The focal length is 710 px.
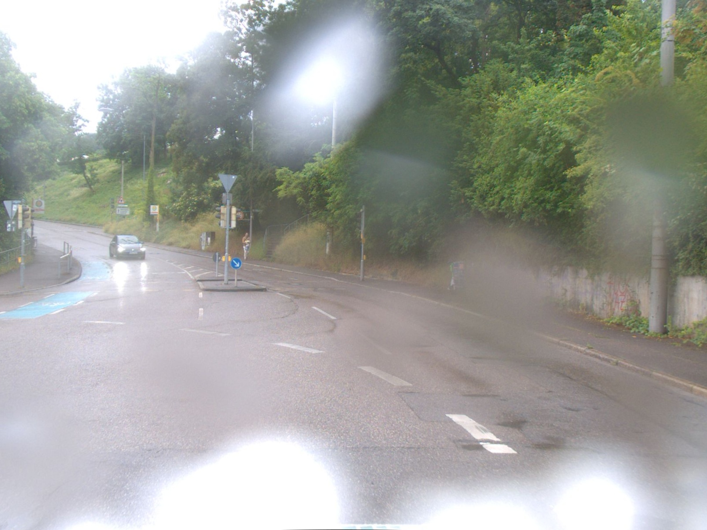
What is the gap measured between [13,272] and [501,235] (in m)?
23.3

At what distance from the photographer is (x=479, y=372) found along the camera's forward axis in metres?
10.3

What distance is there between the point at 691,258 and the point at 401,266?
67.5 feet

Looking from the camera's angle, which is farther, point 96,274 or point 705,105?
point 96,274

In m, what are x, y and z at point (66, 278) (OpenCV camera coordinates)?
(-12.47, 0.57, 30.79)

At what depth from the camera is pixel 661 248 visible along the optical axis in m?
14.3

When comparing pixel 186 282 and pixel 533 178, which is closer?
pixel 533 178

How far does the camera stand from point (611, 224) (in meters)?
16.7

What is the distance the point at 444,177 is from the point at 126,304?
10.9 meters

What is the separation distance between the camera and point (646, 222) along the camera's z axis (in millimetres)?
15368

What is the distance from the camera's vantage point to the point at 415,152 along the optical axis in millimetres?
24746

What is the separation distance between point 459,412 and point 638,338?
7140 millimetres

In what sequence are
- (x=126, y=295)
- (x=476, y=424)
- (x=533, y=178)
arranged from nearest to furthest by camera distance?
(x=476, y=424)
(x=533, y=178)
(x=126, y=295)

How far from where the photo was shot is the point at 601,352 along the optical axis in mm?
11920

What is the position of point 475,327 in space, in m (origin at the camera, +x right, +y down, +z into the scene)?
(2.71, 1.34, 15.95)

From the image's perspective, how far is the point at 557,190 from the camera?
18344 mm

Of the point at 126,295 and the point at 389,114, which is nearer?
the point at 126,295

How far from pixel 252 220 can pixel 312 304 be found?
1214 inches

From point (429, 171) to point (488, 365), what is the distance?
14382mm

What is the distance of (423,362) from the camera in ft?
35.5

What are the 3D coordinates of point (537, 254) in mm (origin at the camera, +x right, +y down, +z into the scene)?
(5457, -300, 21232)

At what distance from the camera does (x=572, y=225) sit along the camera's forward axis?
1888 cm

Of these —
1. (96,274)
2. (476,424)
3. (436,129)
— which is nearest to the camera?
(476,424)
